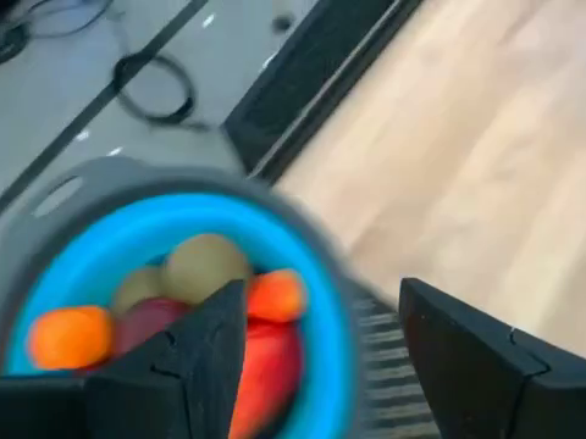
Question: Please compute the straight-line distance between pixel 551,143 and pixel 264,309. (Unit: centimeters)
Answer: 40.0cm

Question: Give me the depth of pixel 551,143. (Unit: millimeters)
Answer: 443mm

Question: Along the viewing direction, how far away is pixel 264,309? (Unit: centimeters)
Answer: 22.0cm

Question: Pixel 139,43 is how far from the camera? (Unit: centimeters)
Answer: 170.5cm

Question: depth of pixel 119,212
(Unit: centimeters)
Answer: 23.3cm

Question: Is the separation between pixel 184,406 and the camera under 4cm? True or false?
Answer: false

